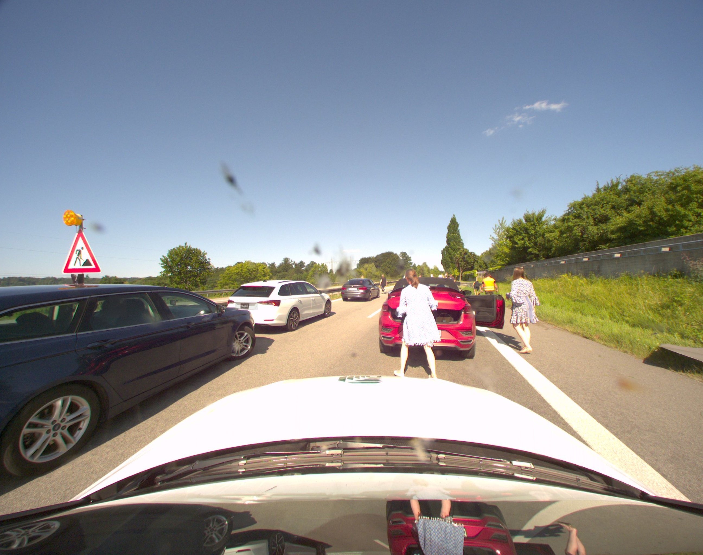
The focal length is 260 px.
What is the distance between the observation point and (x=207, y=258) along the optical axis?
36.2 metres

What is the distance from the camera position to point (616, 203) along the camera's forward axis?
1524 centimetres

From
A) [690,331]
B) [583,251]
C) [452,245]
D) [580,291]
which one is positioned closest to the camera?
[690,331]

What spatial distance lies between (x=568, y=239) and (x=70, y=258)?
924 inches

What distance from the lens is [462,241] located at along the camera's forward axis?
2285 inches

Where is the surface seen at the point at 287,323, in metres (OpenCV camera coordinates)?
(-1.93, 1.30, 7.37)

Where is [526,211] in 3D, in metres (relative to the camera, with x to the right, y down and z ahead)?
(16.41, -6.13, 25.40)

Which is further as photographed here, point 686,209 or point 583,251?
point 583,251

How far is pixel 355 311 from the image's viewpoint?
1170 centimetres

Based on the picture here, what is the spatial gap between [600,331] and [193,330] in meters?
8.93

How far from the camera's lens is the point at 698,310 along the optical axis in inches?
279

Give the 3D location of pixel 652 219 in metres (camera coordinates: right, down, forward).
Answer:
(13.61, -2.57, 12.09)

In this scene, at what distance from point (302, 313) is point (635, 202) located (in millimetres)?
19816

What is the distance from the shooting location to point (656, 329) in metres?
7.37

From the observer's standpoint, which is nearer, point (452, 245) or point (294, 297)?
point (294, 297)

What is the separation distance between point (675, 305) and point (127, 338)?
12660 millimetres

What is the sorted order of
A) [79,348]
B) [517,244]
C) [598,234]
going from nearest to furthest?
1. [79,348]
2. [598,234]
3. [517,244]

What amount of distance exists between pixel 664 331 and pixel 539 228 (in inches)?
757

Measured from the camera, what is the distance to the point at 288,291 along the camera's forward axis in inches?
302

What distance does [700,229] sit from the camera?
10321 millimetres

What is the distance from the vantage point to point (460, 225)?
59.2 m

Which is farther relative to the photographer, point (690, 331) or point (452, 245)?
point (452, 245)

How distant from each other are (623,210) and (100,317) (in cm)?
2256
